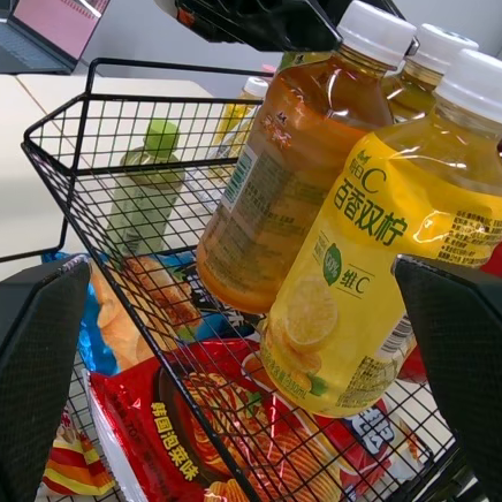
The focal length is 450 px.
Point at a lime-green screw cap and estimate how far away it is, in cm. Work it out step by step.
Pixel: (160, 139)
Opposite edges: (158, 153), (166, 120)
Size in pixels = sqrt((166 - 158)^2 + (153 - 120)^2) = 34 px
Actual size: about 3.1 cm
Distance from the camera = focal length * actual size / size in pixels = 450 * 3.1 / 34 = 41.0 cm
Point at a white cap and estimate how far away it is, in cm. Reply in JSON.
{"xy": [501, 92], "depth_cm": 13.7}
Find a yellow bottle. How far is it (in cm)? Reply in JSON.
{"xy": [424, 188], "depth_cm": 14.7}
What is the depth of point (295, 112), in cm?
18.5
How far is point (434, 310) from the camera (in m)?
0.087
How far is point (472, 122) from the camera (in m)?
0.145
